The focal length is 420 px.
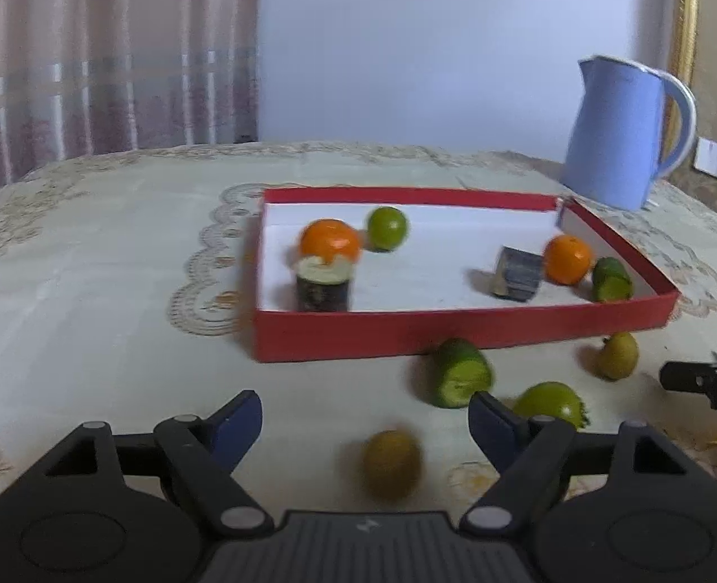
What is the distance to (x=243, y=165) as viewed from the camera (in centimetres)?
52.1

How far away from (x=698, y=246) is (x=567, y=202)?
257 mm

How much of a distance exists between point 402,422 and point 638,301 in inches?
7.33

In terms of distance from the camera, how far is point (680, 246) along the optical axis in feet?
1.415

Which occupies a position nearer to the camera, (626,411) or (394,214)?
(626,411)

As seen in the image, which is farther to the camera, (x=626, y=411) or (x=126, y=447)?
(x=626, y=411)

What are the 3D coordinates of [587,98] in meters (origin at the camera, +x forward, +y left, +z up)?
(0.521, -0.344, 0.294)

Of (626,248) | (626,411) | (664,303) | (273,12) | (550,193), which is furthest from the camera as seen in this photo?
(273,12)

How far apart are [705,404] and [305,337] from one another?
10.17 inches

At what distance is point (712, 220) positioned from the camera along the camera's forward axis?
0.585m

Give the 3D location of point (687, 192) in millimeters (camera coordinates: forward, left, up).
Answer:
(855, -883, 270)

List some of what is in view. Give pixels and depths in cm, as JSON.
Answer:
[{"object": "small brownish fruit", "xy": [391, 464], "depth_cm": 15.6}]

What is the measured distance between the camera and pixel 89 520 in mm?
51

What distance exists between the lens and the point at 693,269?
37.6 centimetres

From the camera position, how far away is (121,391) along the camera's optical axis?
18.9cm

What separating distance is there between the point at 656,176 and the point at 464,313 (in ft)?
1.761

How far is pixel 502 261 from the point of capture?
27.8cm

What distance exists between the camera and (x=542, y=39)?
0.914m
